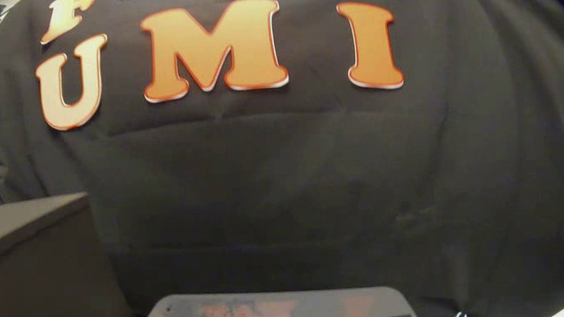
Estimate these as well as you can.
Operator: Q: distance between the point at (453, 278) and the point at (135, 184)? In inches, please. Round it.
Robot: 46 in
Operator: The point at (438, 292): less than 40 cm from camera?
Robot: no
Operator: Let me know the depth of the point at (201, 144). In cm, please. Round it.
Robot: 67 cm
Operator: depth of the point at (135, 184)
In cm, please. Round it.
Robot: 67 cm
